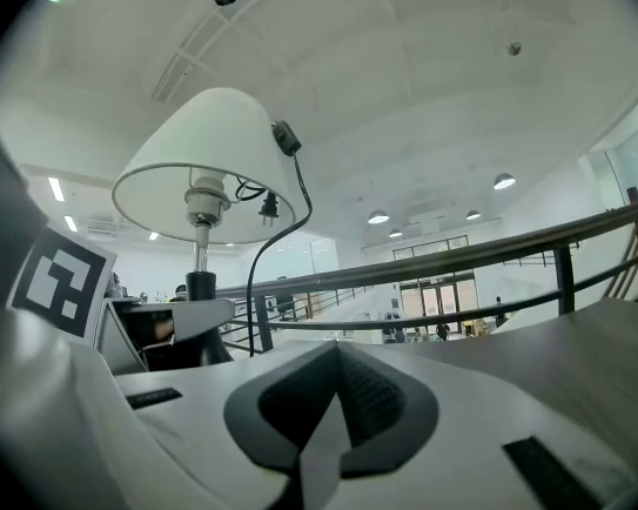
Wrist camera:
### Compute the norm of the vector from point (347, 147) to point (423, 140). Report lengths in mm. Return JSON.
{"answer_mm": 1583}

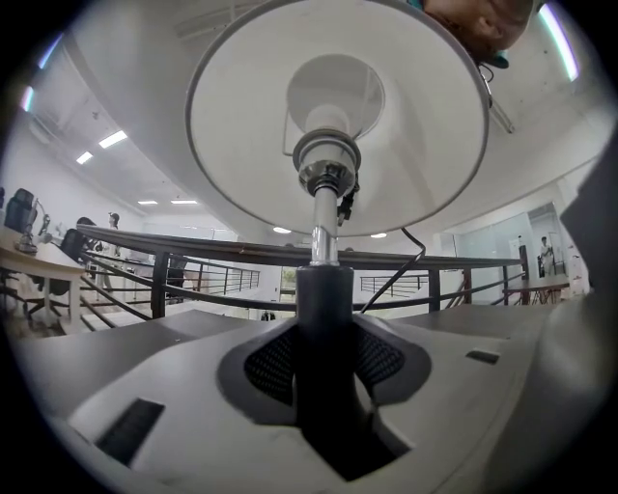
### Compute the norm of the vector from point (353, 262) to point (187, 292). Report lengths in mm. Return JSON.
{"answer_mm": 765}

